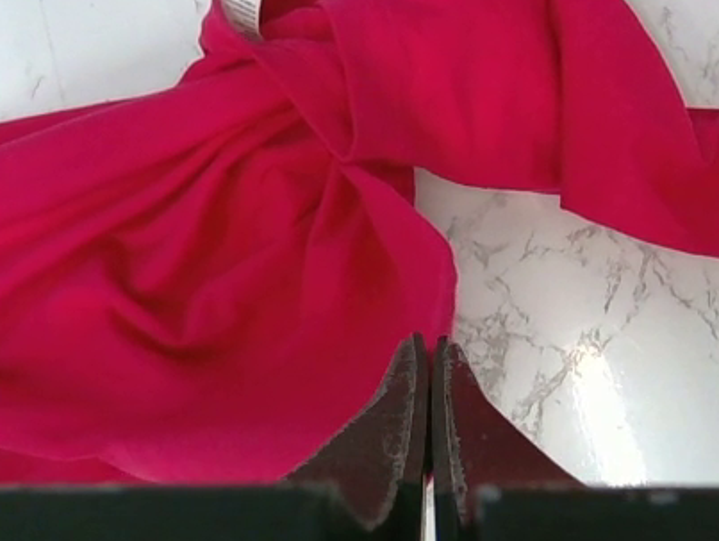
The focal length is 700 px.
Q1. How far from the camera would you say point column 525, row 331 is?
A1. 33.1 cm

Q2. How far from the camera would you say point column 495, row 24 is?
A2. 29.7 cm

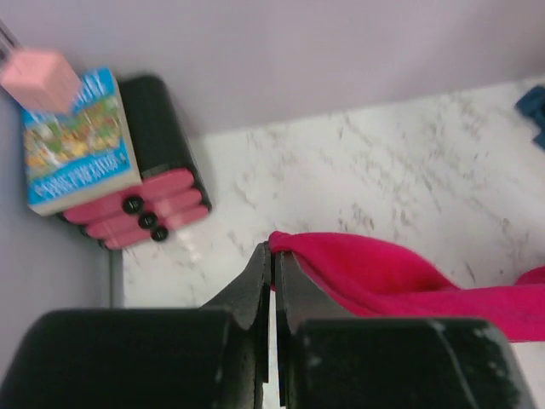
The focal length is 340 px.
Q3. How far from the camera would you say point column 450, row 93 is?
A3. 75.0 cm

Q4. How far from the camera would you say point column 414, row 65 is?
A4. 65.3 cm

